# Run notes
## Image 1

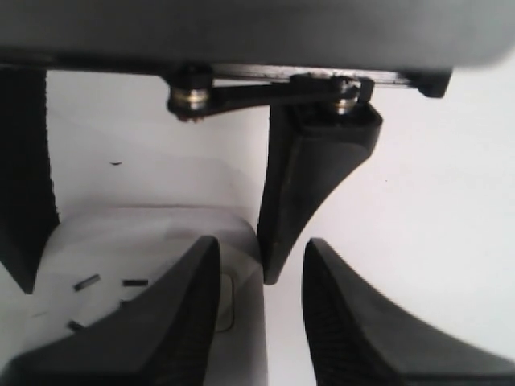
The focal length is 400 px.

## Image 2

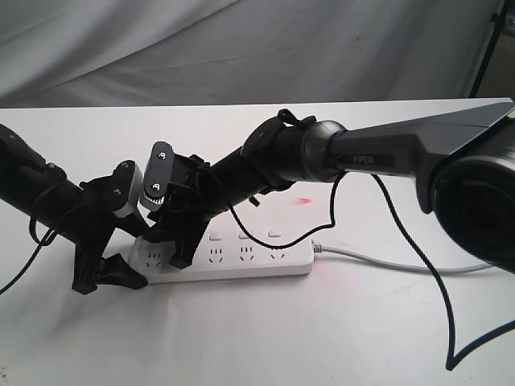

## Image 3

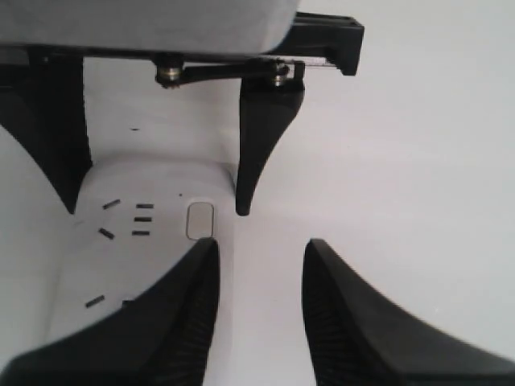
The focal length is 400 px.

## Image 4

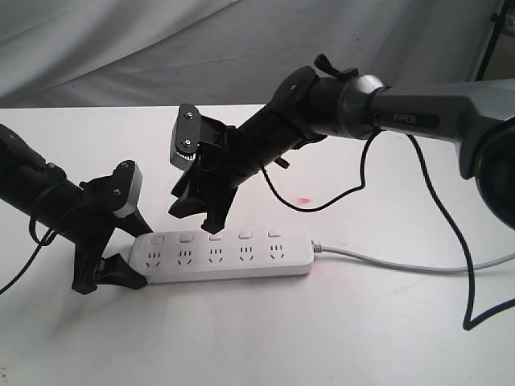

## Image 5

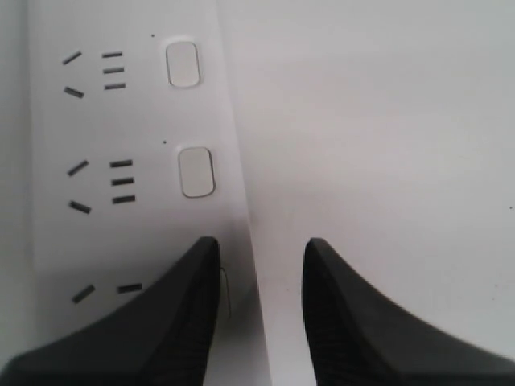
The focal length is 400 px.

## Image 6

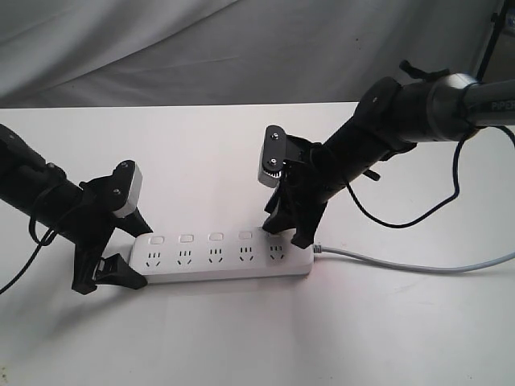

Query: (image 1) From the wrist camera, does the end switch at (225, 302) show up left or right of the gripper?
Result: left
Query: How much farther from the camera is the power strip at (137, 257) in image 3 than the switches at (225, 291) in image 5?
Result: 3.7 centimeters
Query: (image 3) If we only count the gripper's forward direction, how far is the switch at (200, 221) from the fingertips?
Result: 6.2 centimeters
